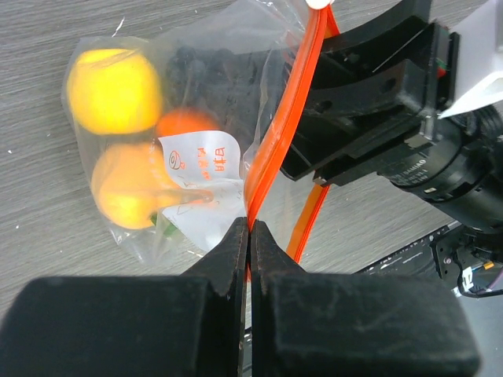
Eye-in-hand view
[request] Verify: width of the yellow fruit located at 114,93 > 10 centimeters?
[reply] no
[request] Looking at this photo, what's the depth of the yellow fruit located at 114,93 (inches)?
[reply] 9.9 inches
